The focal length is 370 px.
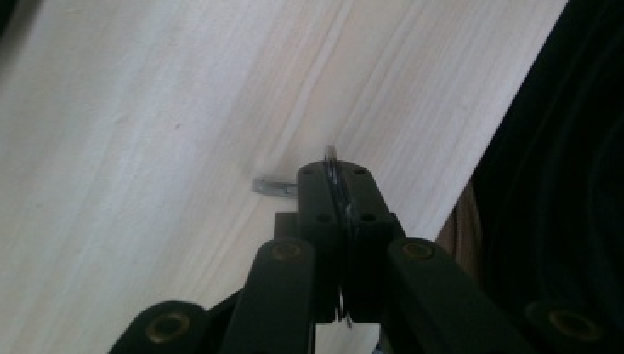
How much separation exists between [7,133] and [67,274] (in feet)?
0.205

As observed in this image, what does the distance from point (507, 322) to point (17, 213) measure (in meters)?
0.174

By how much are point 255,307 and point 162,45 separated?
122mm

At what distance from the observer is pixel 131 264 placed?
157 millimetres

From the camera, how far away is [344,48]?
0.505 ft

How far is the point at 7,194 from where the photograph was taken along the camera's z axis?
143 millimetres

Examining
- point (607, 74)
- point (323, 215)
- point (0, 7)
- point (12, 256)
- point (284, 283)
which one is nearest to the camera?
point (284, 283)

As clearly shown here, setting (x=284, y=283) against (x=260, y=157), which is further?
(x=260, y=157)

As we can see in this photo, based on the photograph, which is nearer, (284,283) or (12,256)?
(284,283)

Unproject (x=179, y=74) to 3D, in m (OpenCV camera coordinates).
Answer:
(-0.054, -0.041, 0.146)

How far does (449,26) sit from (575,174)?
4.54 inches

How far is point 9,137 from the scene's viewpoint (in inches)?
5.49

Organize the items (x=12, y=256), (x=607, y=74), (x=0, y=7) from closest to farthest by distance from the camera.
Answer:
(x=0, y=7) → (x=12, y=256) → (x=607, y=74)

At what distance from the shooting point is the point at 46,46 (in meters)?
0.136

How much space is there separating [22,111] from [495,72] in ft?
0.649

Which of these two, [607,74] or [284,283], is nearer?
[284,283]

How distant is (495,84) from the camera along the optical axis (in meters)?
0.166

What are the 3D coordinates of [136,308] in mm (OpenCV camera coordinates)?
(-78, 58, 161)

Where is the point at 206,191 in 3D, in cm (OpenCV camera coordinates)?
(-4.5, 0.6, 15.6)

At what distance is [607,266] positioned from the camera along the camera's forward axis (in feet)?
0.670

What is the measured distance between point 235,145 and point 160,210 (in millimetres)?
42

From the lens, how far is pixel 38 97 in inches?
5.46

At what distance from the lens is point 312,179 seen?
0.113 meters
